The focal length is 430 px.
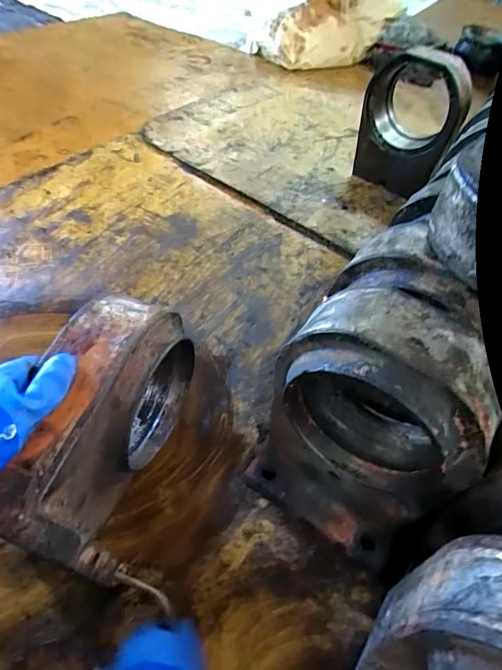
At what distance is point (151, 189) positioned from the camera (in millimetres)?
1062

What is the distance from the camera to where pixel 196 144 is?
47.57 inches

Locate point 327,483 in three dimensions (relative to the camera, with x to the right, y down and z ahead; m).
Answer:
(0.102, 0.198, 0.573)

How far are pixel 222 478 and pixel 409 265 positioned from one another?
1.256 feet

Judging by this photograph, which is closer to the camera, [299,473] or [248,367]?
[299,473]

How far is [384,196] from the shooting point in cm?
111.0

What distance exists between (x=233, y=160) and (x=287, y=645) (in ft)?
3.577

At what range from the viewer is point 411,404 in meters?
0.373

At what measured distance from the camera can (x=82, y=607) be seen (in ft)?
1.653

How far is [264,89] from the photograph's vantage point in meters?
1.472

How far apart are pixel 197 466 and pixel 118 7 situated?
226.2cm

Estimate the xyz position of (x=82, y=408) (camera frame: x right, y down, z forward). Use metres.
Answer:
(-0.164, 0.072, 0.416)

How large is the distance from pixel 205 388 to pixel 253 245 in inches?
15.61

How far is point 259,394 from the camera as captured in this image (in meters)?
0.703

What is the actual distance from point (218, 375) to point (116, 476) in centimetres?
24.5

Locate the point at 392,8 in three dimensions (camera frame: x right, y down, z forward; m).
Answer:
(0.509, -1.178, 1.546)

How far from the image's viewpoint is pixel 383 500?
0.543 meters

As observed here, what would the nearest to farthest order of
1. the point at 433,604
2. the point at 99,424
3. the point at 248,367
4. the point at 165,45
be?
the point at 433,604 < the point at 99,424 < the point at 248,367 < the point at 165,45

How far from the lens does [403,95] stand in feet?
5.064

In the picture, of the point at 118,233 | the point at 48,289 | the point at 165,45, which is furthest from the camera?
the point at 165,45

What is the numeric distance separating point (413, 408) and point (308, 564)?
0.293 meters

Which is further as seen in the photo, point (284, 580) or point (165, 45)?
point (165, 45)

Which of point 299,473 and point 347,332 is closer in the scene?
point 347,332
